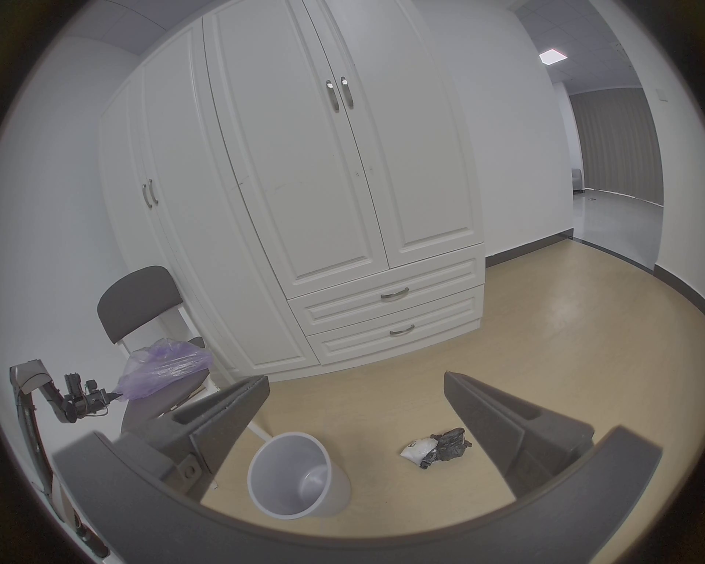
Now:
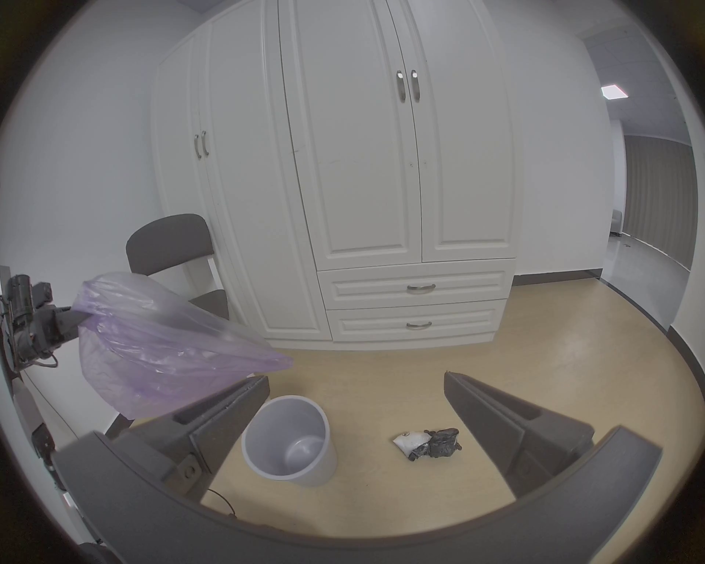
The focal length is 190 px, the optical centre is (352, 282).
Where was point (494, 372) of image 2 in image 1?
[489, 359]
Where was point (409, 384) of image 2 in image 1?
[406, 391]
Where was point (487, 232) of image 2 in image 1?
[448, 224]
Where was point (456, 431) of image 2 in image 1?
[462, 430]
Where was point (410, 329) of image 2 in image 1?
[394, 336]
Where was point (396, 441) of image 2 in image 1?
[403, 453]
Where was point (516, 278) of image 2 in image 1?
[488, 259]
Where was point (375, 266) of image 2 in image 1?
[344, 283]
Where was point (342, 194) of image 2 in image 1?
[294, 218]
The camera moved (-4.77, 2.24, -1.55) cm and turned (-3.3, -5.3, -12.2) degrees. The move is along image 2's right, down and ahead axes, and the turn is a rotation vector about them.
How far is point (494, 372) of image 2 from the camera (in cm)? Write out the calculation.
In image 1: (489, 359)
Lens distortion: too large to triangulate
Depth ≈ 65.0 cm
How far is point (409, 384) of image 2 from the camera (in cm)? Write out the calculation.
In image 1: (406, 391)
Lens distortion: too large to triangulate
Depth ≈ 70.0 cm
